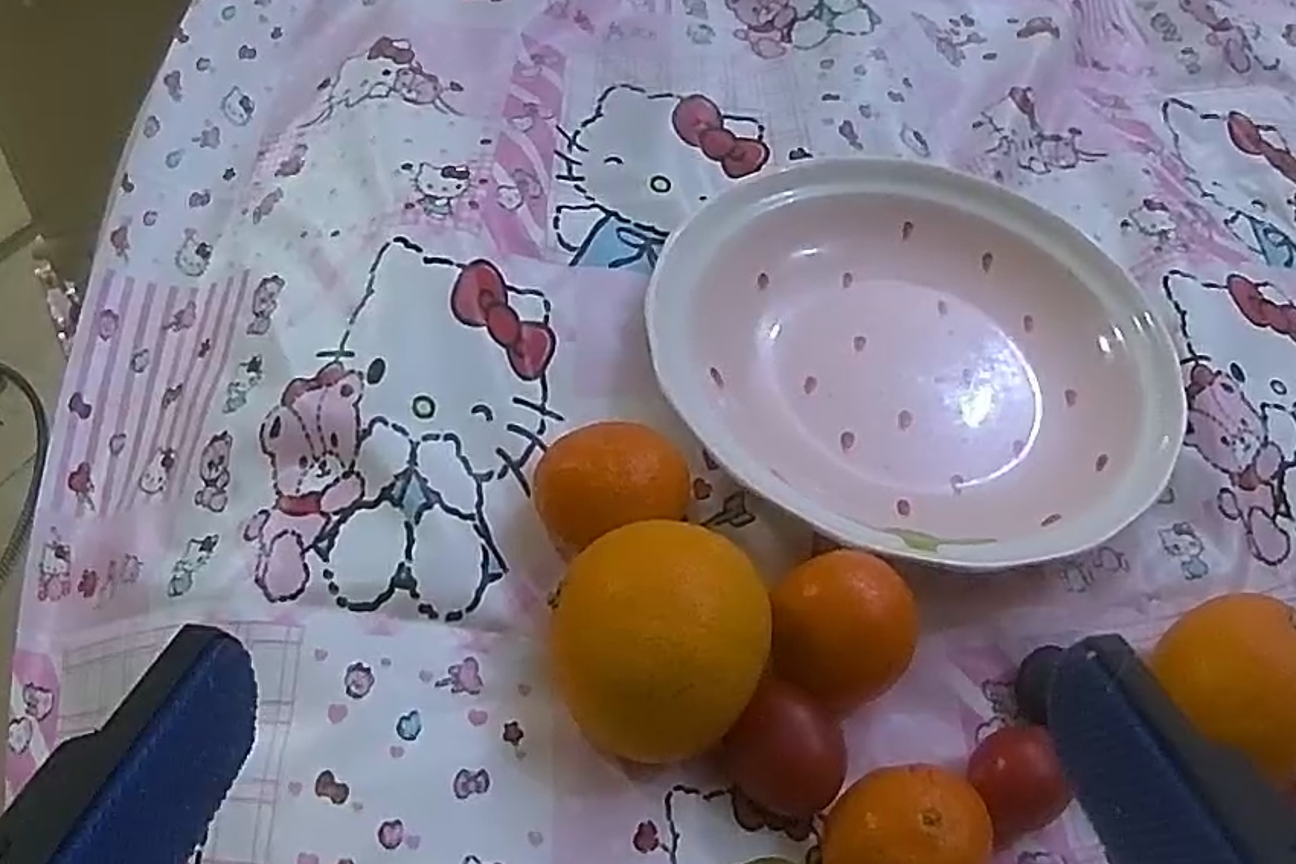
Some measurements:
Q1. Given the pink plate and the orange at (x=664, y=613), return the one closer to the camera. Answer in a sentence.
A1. Of the orange at (x=664, y=613) and the pink plate, the one nearer the lens is the orange.

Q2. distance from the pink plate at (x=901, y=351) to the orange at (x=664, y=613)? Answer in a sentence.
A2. The straight-line distance between the pink plate at (x=901, y=351) and the orange at (x=664, y=613) is 17.6 cm.

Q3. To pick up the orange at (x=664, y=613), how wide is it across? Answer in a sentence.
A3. Side to side, the width of the orange at (x=664, y=613) is about 5.2 cm.

